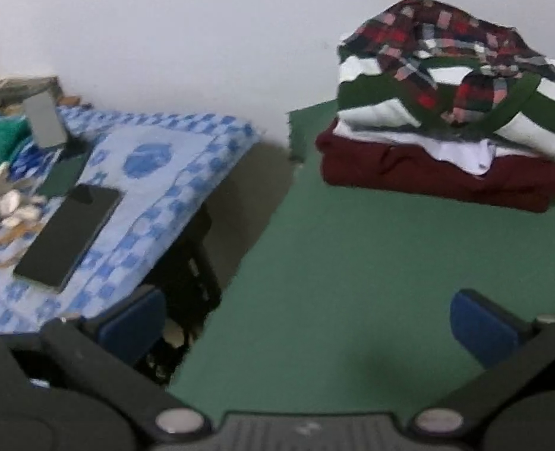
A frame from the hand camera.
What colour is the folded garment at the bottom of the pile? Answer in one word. Maroon
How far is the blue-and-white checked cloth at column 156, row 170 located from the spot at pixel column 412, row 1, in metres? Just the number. 0.372
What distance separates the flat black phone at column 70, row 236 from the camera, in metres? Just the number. 0.486
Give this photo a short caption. Folded clothes on a green surface
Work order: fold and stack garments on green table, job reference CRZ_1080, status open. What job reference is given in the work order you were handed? CRZ_1080
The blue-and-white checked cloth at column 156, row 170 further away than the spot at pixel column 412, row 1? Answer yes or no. yes
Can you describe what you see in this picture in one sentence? A stack of folded clothes sits at the back of a green surface, beside a table with a checked cloth holding a dark phone and assorted small items, with my gripper's fingers at the bottom edge.
